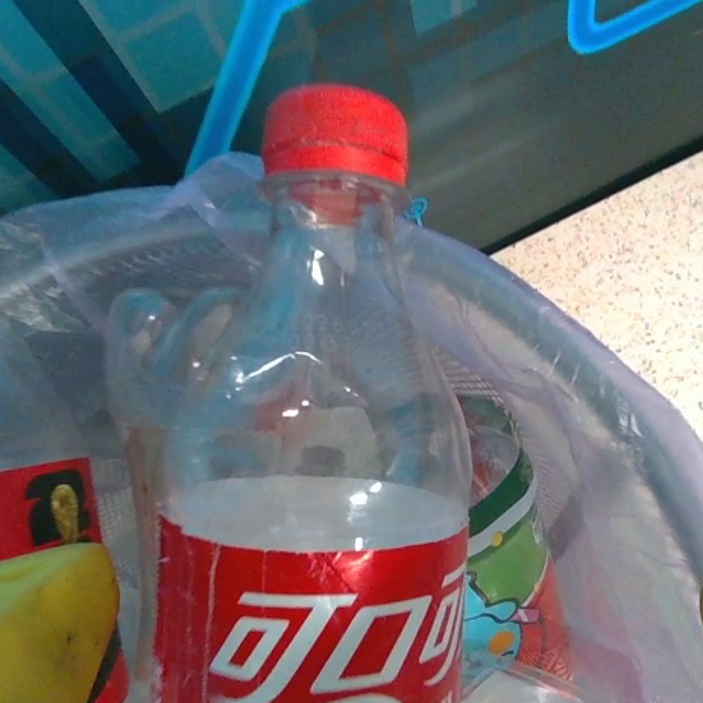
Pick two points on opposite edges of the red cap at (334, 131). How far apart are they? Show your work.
Physical size ~ 3.0 cm
Opposite edges: (264, 125), (407, 138)
Size in the image = sqrt((407 - 264)**2 + (138 - 125)**2) = 144 px
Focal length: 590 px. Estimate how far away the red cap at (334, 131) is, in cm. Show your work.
Depth = focal length * physical size / size in the image = 590 * 3.0 / 144 = 12.3 cm
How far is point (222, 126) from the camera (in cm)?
28.9
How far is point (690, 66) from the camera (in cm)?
39.7
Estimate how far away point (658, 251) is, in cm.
44.9
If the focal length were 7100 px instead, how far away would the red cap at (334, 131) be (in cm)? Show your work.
Depth = focal length * physical size / size in the image = 7100 * 3.0 / 144 = 147.9 cm
